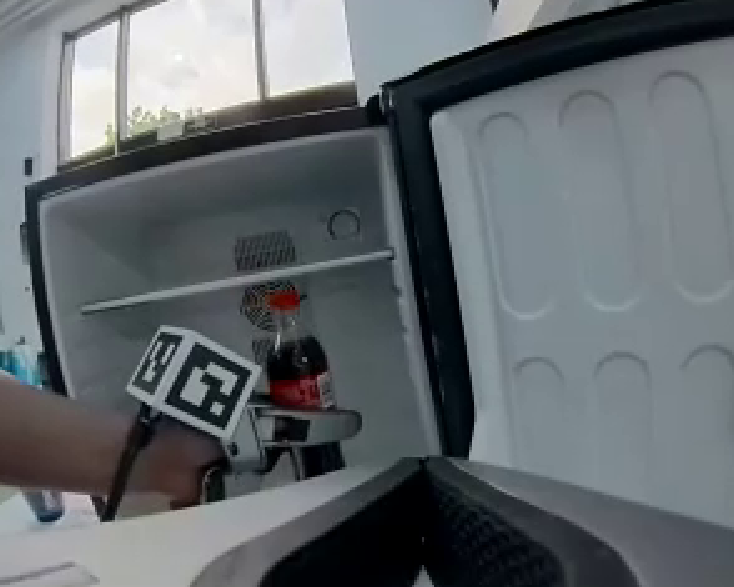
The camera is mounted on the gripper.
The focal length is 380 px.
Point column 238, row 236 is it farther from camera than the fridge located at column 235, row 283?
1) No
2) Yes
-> 2) Yes
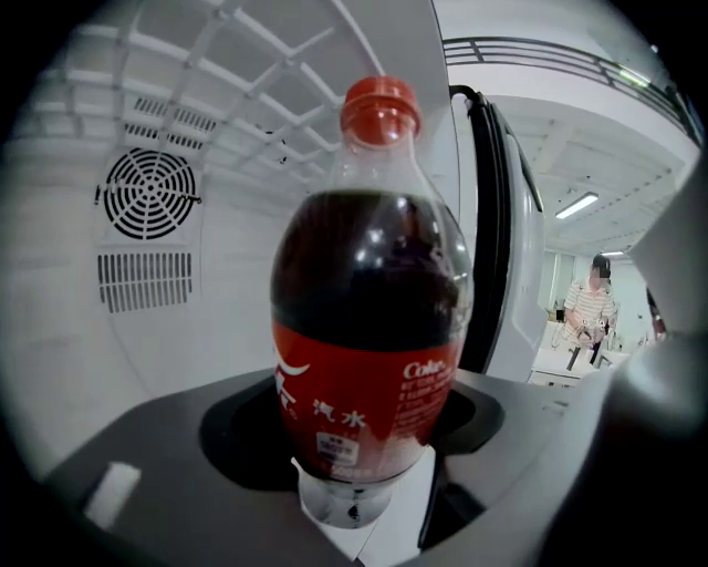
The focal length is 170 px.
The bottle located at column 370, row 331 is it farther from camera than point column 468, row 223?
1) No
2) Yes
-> 1) No
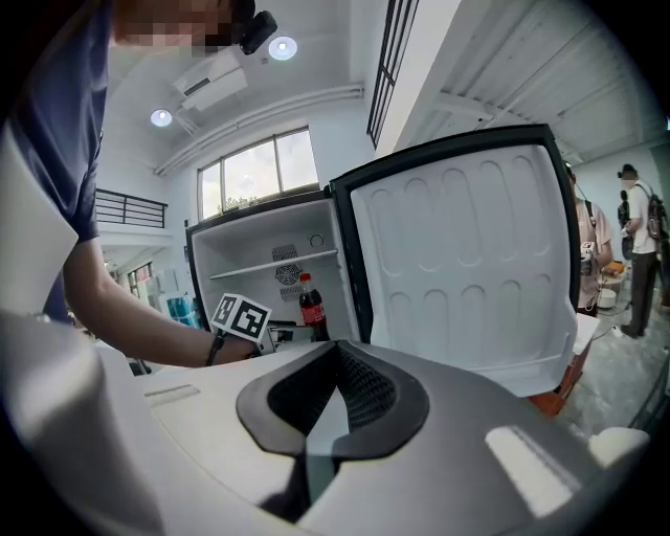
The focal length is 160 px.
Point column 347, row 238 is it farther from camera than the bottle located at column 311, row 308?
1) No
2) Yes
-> 1) No
